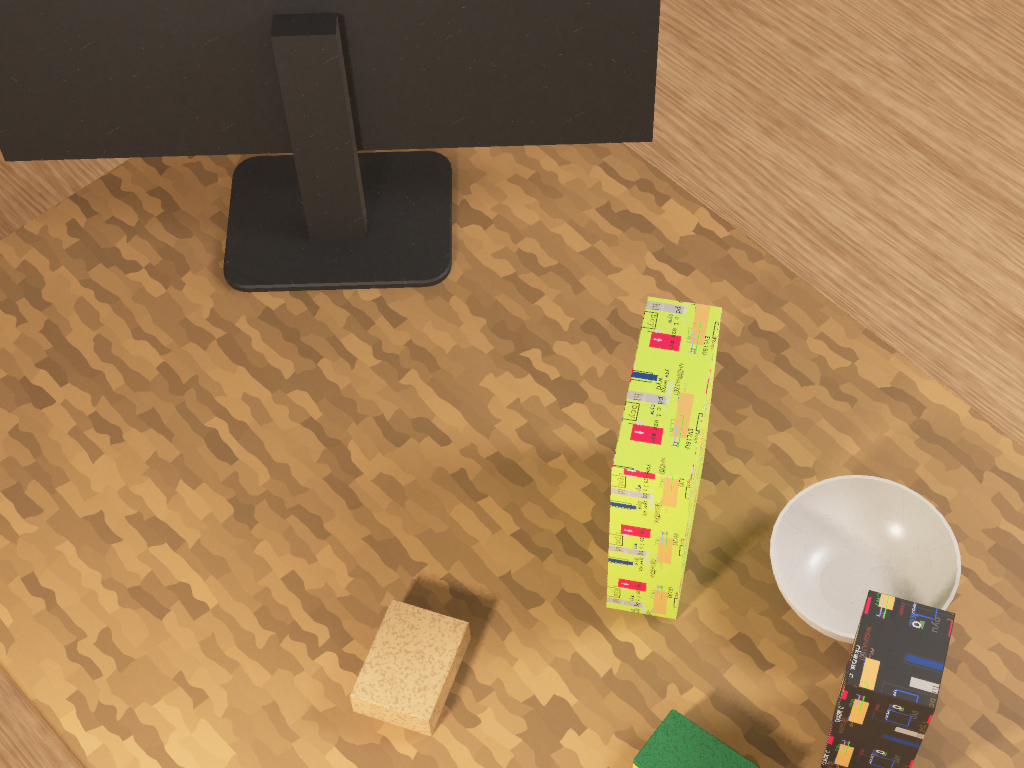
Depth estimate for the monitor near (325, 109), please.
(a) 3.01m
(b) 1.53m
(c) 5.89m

b

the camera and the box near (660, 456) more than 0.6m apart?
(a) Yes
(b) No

a

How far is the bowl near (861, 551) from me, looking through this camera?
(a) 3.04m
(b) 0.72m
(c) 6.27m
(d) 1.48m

d

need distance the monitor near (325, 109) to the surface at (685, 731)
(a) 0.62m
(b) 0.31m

a

